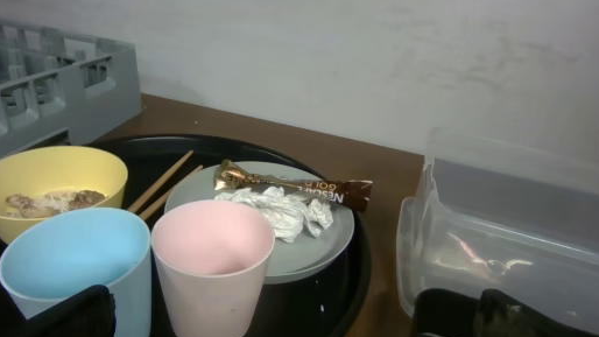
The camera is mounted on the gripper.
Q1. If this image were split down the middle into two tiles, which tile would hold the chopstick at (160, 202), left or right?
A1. Left

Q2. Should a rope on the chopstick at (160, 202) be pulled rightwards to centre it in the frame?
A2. Yes

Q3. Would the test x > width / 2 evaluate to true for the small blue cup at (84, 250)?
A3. No

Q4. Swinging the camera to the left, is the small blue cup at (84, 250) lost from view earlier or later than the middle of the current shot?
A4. Later

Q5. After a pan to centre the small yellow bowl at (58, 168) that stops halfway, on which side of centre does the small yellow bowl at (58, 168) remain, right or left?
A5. Left

